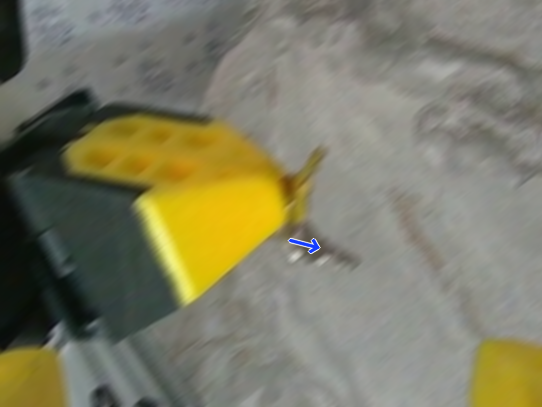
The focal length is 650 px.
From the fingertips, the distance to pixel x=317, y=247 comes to 39 cm.
